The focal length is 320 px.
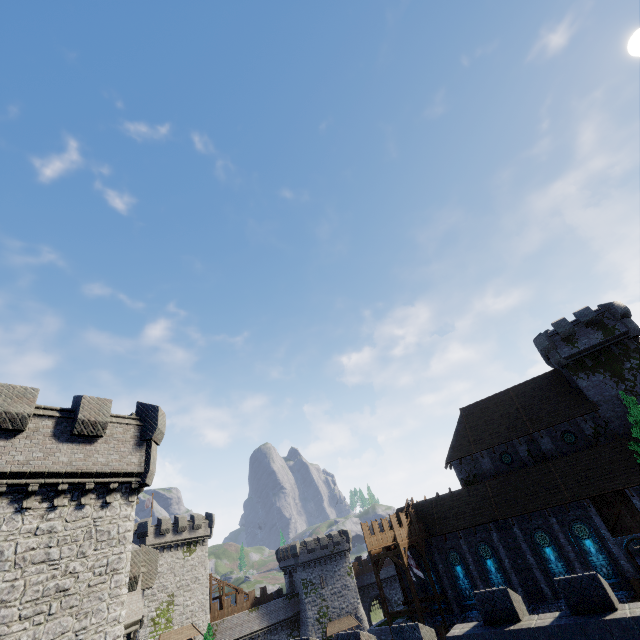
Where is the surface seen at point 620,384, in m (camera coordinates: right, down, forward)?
(27.72, 5.95, 29.52)

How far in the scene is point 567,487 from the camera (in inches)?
1072

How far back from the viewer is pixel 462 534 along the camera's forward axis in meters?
30.3

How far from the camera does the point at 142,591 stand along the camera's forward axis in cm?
1900

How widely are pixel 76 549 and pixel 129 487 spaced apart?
2906 mm

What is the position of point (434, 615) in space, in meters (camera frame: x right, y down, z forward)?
(10.67, 27.53, 29.81)

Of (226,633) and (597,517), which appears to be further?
(226,633)

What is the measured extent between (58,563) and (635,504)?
36310mm

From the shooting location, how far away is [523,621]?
1134 centimetres

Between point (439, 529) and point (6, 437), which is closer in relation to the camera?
point (6, 437)

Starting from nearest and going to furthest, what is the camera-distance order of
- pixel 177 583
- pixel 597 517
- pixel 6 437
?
pixel 6 437 < pixel 597 517 < pixel 177 583

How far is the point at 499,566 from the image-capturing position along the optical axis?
28.2 m

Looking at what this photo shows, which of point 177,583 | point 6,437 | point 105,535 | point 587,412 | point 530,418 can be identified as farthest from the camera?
point 177,583

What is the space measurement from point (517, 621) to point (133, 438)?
18.1 m

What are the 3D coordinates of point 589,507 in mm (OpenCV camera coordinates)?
(21542, 14987, 25578)

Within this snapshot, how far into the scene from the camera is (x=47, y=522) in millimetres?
12867

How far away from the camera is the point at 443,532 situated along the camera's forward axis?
3120 cm

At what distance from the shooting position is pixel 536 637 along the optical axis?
1054cm

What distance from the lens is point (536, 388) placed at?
35.2 m

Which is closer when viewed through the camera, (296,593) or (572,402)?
(572,402)

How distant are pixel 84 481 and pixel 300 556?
2088 inches

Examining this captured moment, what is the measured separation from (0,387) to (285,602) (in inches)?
2287

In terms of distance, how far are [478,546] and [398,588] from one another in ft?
140
